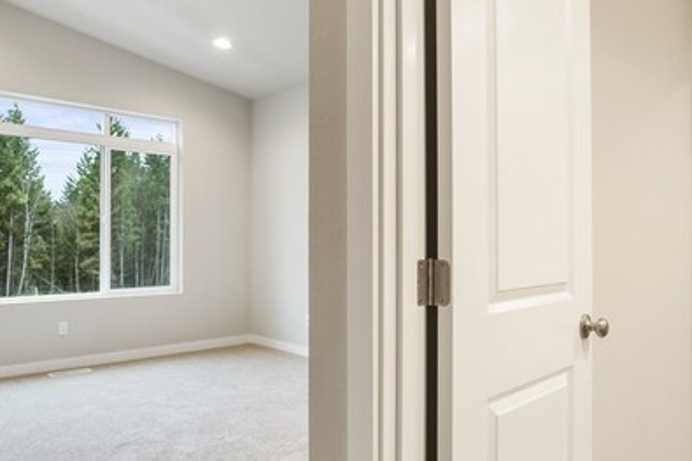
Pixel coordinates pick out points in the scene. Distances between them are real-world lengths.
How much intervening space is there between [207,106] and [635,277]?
15.3 ft

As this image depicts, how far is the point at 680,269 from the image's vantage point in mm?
2558

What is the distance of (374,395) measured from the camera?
102 centimetres

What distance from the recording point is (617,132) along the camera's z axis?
2.06 m

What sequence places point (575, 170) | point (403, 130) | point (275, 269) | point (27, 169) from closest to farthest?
point (403, 130), point (575, 170), point (27, 169), point (275, 269)

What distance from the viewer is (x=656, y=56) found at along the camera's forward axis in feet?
7.79

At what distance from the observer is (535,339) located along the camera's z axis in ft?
4.49

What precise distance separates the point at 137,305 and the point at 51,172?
4.75 feet

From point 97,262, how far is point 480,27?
4798 mm

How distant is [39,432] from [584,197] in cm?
321

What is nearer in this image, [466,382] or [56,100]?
[466,382]

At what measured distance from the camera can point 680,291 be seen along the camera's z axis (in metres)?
2.56

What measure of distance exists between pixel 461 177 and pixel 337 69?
327 millimetres

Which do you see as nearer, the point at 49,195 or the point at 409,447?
the point at 409,447

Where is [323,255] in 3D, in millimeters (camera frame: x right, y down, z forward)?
(-48, 50, 1118)

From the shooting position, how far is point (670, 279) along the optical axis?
8.06ft

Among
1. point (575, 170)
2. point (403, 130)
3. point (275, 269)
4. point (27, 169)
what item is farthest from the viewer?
point (275, 269)

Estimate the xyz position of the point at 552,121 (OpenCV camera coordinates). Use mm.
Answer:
(530, -280, 1458)

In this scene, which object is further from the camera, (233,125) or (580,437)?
(233,125)

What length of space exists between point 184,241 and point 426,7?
15.8 feet

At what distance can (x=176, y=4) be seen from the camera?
13.8 ft

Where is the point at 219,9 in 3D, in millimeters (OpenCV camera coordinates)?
(-975, -1693, 4200)

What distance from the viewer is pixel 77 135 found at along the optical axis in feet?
16.3
